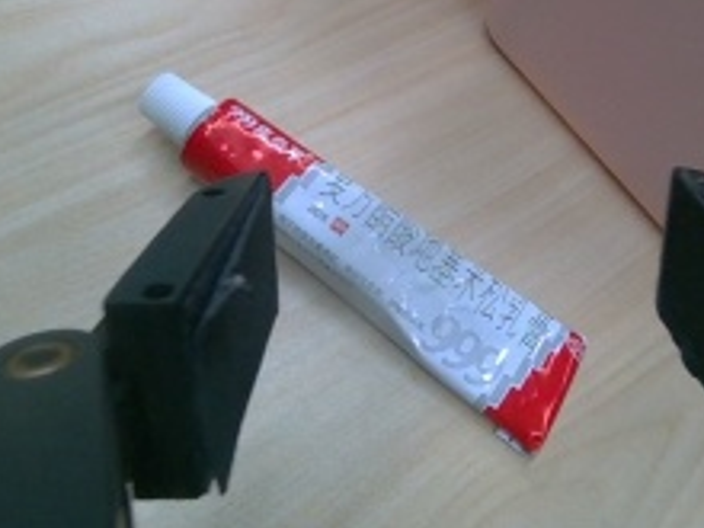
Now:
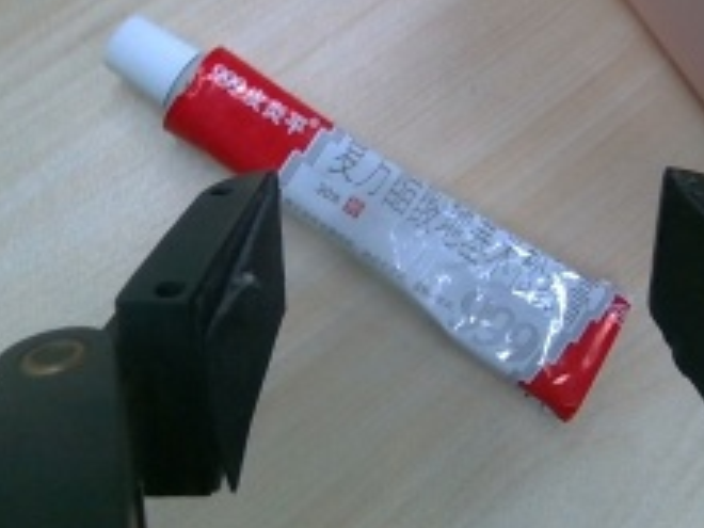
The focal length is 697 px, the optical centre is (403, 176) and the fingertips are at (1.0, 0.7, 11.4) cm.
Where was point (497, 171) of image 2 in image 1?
[461, 235]
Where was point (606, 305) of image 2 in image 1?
[563, 338]
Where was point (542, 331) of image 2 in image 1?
[506, 355]
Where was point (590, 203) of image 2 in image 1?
[543, 267]
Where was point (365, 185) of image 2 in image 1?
[350, 208]
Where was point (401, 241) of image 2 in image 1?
[380, 260]
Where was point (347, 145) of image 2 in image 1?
[336, 175]
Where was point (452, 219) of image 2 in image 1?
[424, 245]
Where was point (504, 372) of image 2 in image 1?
[472, 398]
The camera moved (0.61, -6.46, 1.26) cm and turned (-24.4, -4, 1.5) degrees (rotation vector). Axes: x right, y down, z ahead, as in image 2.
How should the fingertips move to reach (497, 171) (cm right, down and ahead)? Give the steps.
In image 1: (461, 235)
Lens distortion: small
Without the rotation = (461, 235) rotated by (24.4, 4, -1.5) degrees = (513, -75)
Shift in y = -75 - 171 = -246 px
Pixels from centre = -75 - 176 = -251 px
Depth = (focal length * move down - pixels from centre * move ahead) / shift = (697 * (-6.46) - (-251) * 1.26) / (-246) = (-4502.62 - (-316.26)) / (-246) = -4186.36 / (-246) = 17.0 cm
Right of the camera = (x - centre x) * depth / focal length = (497 - 403) * 17.0 / 697 = 2.3 cm
Down from the camera = (y - centre y) * depth / focal length = (171 - 176) * 17.0 / 697 = -0.1 cm
From the fingertips = (right, down, depth) - fingertips = (2.3, -0.1, 17.0) - (1.0, 0.7, 11.4) = (1.3, -0.8, 5.6) cm
Between the fingers? no
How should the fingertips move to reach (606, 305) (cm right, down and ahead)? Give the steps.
In image 1: (563, 338)
Lens distortion: small
Without the rotation = (563, 338) rotated by (24.4, 4, -1.5) degrees = (615, 32)
Shift in y = 32 - 305 = -273 px
Pixels from centre = 32 - 176 = -144 px
Depth = (focal length * move down - pixels from centre * move ahead) / shift = (697 * (-6.46) - (-144) * 1.26) / (-273) = (-4502.62 - (-181.44)) / (-273) = -4321.18 / (-273) = 15.8 cm
Right of the camera = (x - centre x) * depth / focal length = (606 - 403) * 15.8 / 697 = 4.6 cm
Down from the camera = (y - centre y) * depth / focal length = (305 - 176) * 15.8 / 697 = 2.9 cm
From the fingertips = (right, down, depth) - fingertips = (4.6, 2.9, 15.8) - (1.0, 0.7, 11.4) = (3.6, 2.2, 4.4) cm
Between the fingers? no
